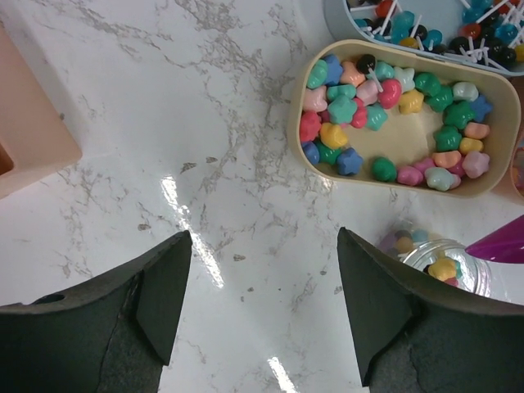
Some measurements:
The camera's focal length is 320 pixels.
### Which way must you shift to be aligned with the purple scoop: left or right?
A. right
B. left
A

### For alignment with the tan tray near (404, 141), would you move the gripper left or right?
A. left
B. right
B

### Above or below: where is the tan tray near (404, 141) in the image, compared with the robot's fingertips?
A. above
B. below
A

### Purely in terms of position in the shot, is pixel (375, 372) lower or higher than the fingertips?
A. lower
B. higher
A

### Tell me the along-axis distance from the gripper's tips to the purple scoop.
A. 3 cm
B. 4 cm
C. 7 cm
A

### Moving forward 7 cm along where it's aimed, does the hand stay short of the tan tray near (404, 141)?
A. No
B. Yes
B

